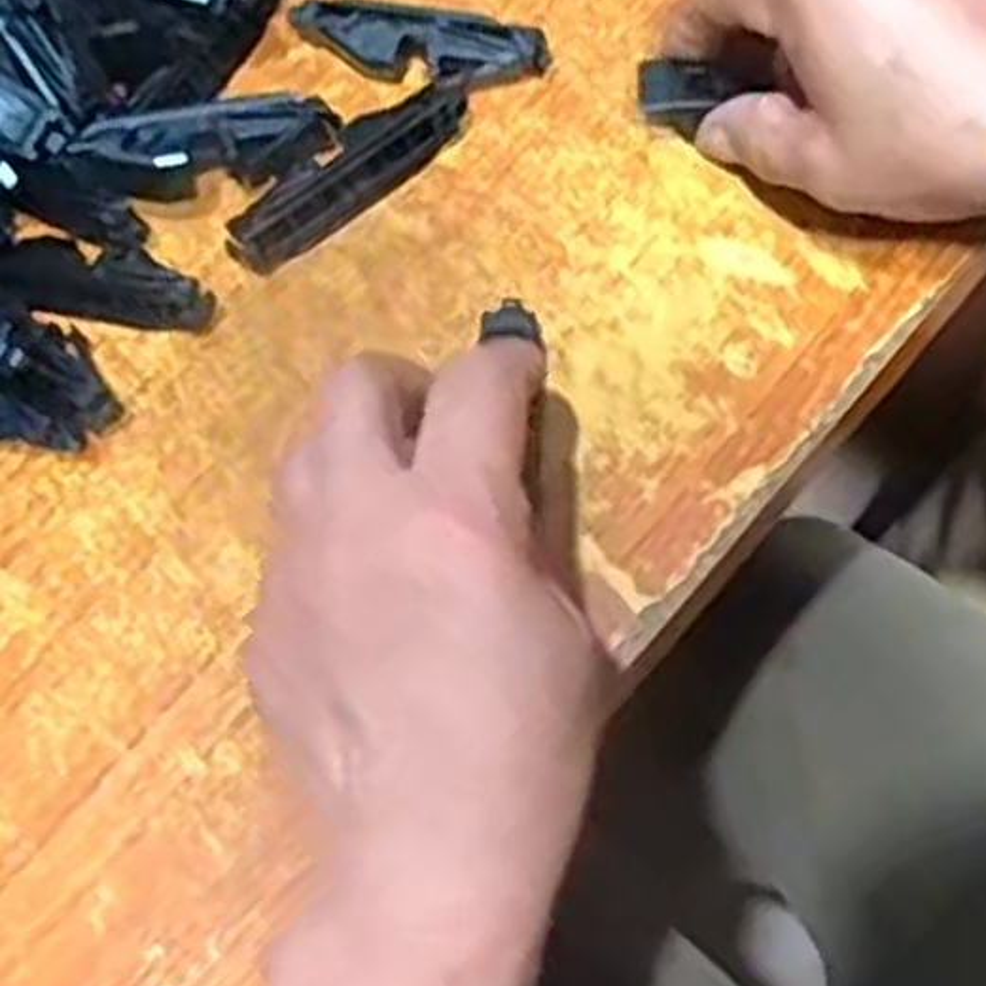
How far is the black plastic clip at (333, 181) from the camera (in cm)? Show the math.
Edges: (235, 258), (464, 87)
Actual span: about 8.5 cm
Span in pixels = sqrt((464 - 235)^2 + (258 - 87)^2) = 286 px
Focal length: about 1320 px
Distance = focal length * actual span / span in pixels = 1320 * 8.5 / 286 = 39.2 cm
